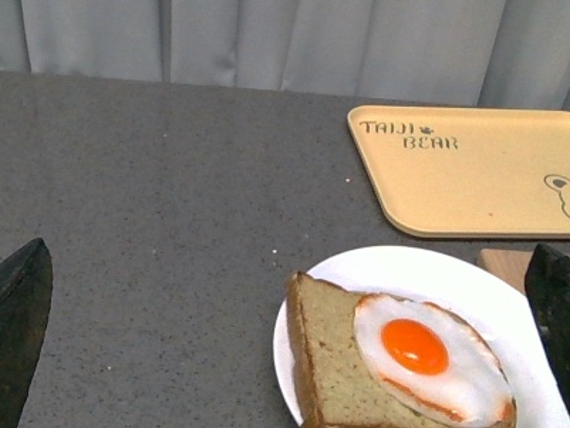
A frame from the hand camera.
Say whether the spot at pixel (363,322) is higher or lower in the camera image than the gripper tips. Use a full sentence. In the camera image, the spot at pixel (363,322) appears lower than the gripper tips.
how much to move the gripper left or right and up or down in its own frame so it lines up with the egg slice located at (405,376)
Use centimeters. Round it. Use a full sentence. In the gripper's frame, pointing the fingers straight at the egg slice located at (405,376) calls for a shift of 10 cm to the right and 22 cm down.
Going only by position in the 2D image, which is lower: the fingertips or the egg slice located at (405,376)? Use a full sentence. In the 2D image, the egg slice located at (405,376) appears lower than the fingertips.
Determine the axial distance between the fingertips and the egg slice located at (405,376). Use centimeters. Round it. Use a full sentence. The gripper's remaining advance to be level with the egg slice located at (405,376) is 15 cm.
